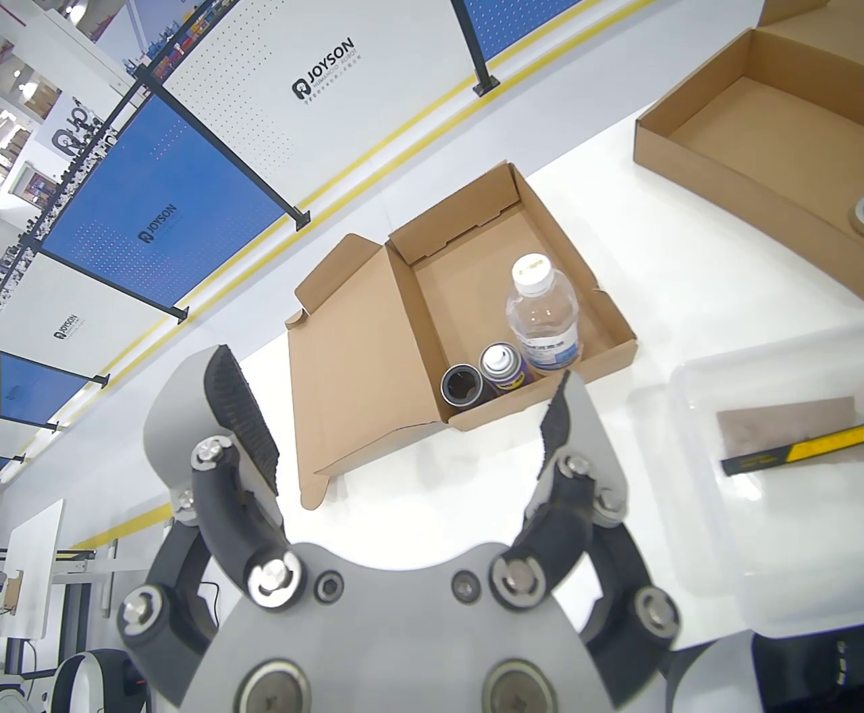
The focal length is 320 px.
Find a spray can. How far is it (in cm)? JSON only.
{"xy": [502, 364], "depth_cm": 32.2}
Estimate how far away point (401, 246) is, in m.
0.529
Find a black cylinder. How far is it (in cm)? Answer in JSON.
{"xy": [463, 385], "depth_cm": 38.0}
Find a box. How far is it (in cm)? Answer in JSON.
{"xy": [409, 308], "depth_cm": 46.6}
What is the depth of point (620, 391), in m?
0.355
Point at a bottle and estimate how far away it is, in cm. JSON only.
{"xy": [541, 305], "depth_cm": 26.9}
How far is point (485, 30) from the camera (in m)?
1.699
